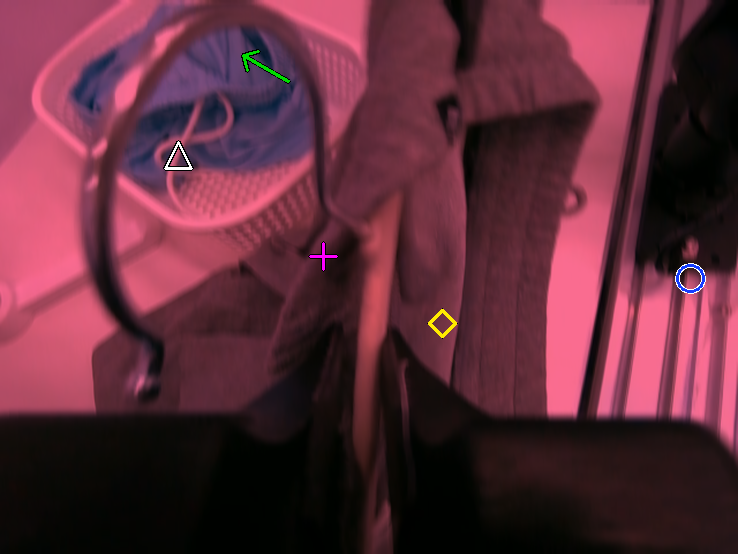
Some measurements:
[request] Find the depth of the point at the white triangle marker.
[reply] 43.7 cm.
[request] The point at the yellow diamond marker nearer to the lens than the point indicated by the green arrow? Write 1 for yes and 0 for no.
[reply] 1
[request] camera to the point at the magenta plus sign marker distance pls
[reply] 12.3 cm.
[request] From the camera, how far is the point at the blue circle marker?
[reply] 36.0 cm.
